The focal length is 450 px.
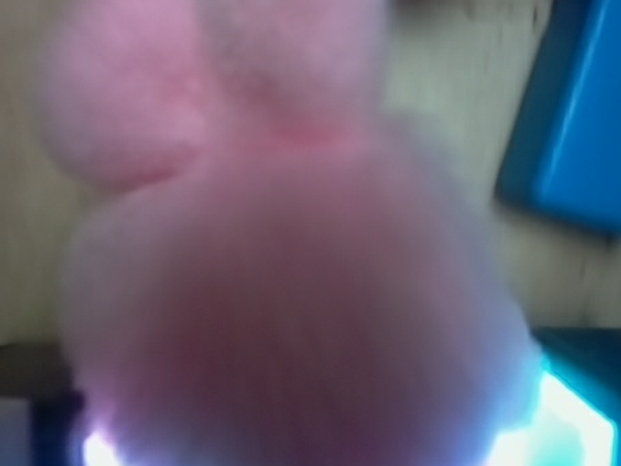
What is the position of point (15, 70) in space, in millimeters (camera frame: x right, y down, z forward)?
(-41, -22, 60)

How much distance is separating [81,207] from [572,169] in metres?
0.070

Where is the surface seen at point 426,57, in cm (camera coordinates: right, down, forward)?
(1.8, -2.7, 6.7)

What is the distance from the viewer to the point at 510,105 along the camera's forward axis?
0.068 m

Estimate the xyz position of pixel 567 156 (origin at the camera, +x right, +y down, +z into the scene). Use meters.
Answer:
(0.037, -0.011, 0.062)

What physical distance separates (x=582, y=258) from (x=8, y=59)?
9.1cm

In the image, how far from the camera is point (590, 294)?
0.071 m

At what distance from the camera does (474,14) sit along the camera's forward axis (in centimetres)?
6.7

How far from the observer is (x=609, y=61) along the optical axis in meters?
0.060

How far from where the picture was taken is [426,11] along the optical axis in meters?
0.066

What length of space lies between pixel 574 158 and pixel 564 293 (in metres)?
0.023

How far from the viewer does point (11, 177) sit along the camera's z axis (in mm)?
62

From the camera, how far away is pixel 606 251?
0.231 ft

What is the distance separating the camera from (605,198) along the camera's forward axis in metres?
0.063

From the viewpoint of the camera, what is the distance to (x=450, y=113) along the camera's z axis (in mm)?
68
